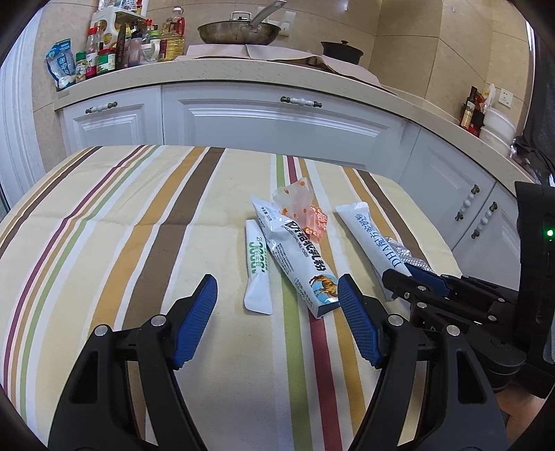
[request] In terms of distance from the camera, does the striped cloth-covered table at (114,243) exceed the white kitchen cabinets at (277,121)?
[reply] no
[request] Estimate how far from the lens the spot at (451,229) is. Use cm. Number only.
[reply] 47.8
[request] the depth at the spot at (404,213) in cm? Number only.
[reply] 30.5
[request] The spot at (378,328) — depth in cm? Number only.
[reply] 7.3
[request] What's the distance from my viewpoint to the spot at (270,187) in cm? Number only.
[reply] 29.3
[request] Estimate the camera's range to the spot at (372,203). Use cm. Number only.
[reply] 30.7
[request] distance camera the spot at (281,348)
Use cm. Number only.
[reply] 13.5
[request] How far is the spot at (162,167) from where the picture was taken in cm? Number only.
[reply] 29.7
